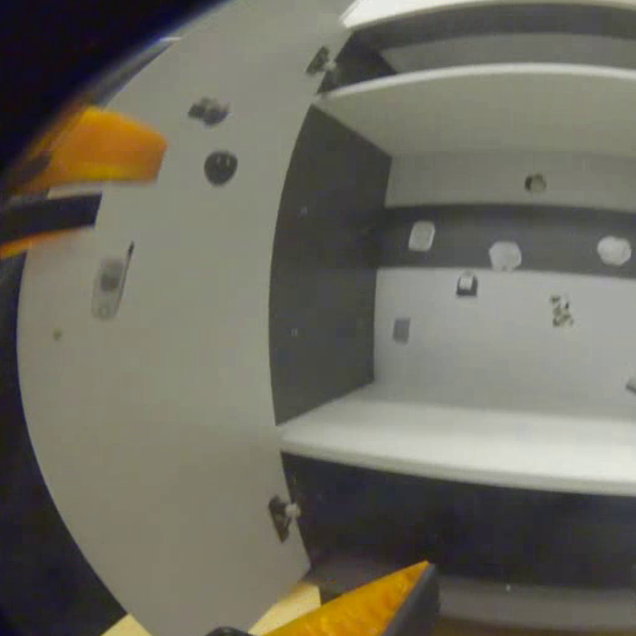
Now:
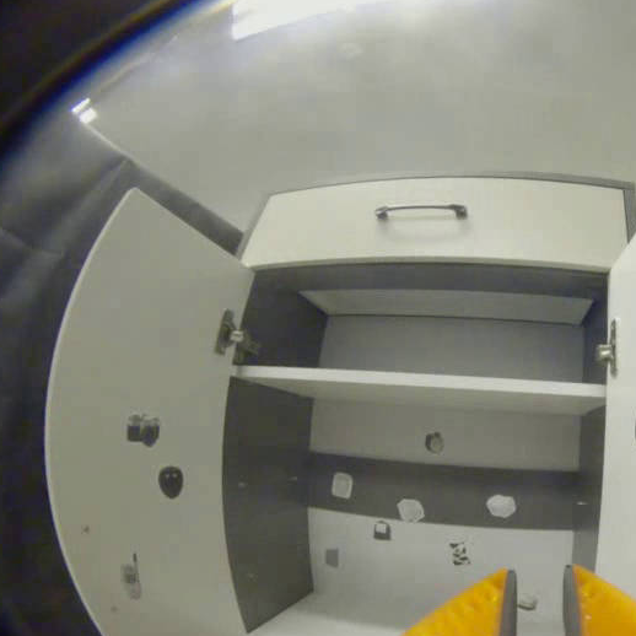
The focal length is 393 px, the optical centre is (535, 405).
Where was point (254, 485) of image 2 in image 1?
[318, 217]
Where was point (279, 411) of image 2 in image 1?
[355, 151]
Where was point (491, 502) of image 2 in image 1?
[603, 246]
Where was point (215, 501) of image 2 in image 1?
[268, 219]
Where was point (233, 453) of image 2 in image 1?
[300, 171]
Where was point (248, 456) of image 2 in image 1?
[316, 182]
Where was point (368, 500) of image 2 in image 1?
[454, 249]
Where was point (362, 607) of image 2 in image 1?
[435, 388]
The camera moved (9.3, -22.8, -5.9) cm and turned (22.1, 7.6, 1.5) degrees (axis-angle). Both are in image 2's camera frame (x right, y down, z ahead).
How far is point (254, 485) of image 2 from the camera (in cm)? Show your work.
In image 1: (318, 217)
Lens distortion: too large to triangulate
Estimated depth ≈ 45.7 cm
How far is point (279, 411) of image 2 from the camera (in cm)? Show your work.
In image 1: (355, 151)
Lens distortion: too large to triangulate
Estimated depth ≈ 53.0 cm
